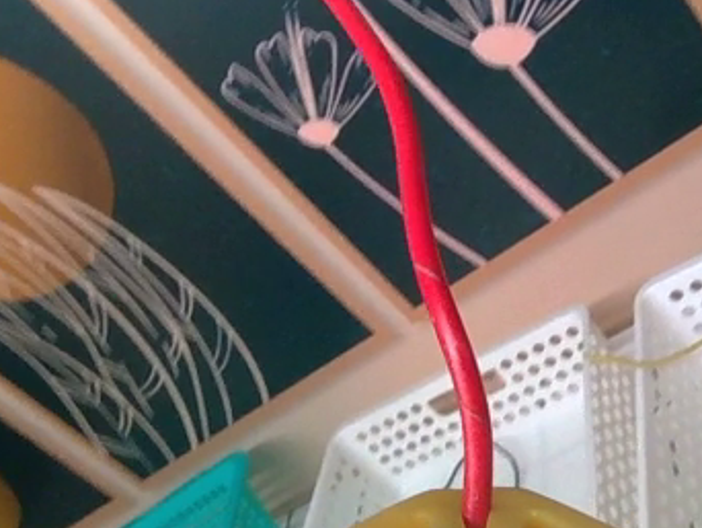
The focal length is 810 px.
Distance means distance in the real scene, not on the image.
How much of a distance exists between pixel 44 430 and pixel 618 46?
62.7 cm

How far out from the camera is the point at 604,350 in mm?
554

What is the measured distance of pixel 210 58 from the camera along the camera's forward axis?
583 mm

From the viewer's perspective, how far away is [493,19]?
1.756 feet

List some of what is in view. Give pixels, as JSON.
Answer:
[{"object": "red cable", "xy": [423, 274]}]

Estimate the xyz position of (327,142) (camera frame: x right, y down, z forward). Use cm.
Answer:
(-1.6, -9.0, 60.4)

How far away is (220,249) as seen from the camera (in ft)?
2.200

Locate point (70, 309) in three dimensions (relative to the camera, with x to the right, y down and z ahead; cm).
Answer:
(-23.5, 3.7, 72.6)

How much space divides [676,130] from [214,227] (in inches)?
14.20

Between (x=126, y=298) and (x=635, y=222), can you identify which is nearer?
(x=635, y=222)

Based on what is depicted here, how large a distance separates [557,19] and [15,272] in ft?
1.589

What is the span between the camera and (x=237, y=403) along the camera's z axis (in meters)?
0.760

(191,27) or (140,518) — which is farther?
(140,518)

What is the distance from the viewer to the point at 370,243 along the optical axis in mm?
646

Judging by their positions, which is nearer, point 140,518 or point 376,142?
point 376,142

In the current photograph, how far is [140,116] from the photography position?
61.5cm

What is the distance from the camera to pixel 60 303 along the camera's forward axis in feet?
2.378

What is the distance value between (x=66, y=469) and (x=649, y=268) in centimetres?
59.0
